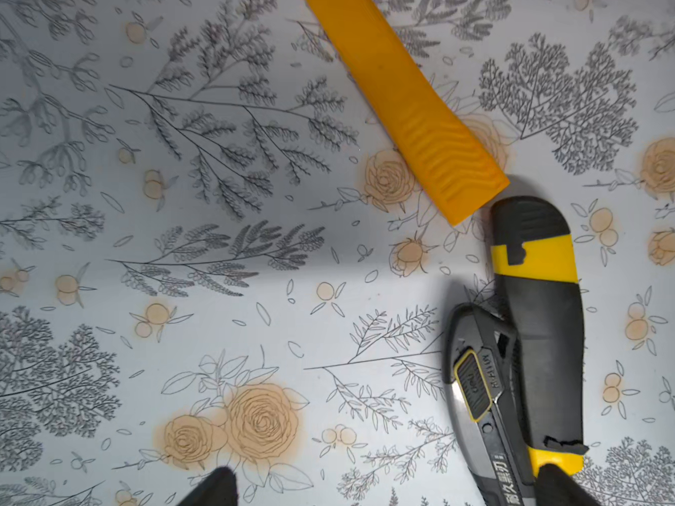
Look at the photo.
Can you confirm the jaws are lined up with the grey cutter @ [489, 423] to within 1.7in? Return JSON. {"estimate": false}
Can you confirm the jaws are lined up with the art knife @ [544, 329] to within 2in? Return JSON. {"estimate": false}
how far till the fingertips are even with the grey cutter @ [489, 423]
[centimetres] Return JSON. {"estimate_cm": 6.2}
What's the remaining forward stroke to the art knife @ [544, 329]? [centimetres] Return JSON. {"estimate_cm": 8.0}
